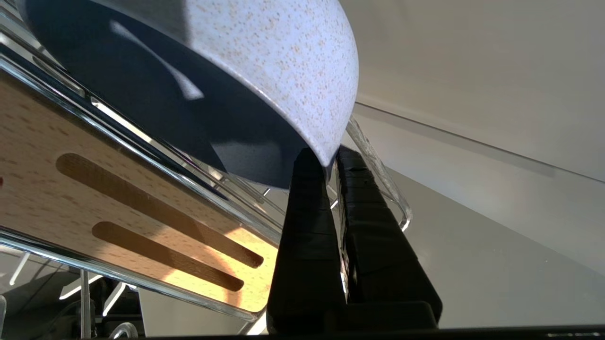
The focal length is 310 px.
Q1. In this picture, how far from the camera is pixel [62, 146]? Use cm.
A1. 10.2

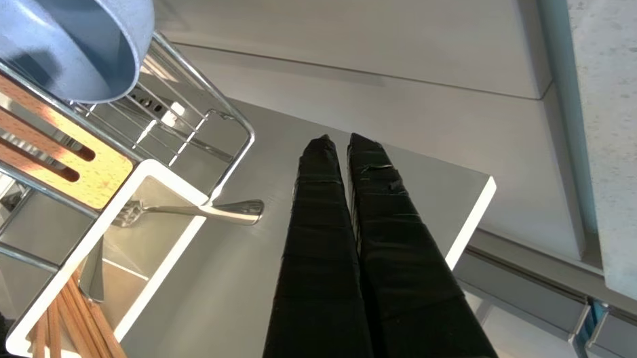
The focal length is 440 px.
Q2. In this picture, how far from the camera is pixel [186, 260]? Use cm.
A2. 34.6

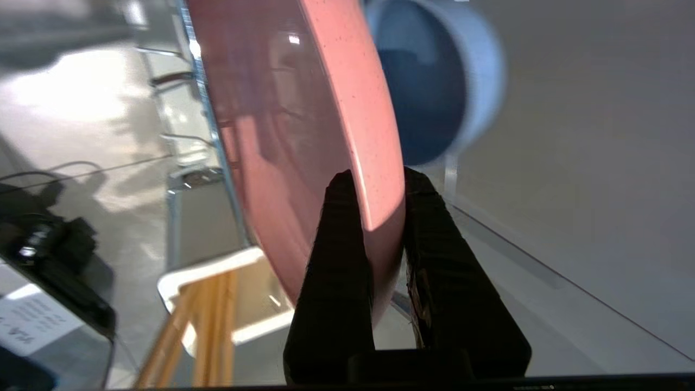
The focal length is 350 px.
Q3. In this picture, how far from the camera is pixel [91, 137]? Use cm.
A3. 64.0

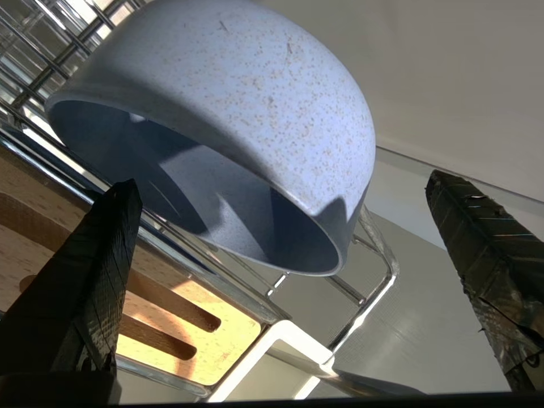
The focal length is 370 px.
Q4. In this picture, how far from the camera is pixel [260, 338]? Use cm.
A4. 18.2

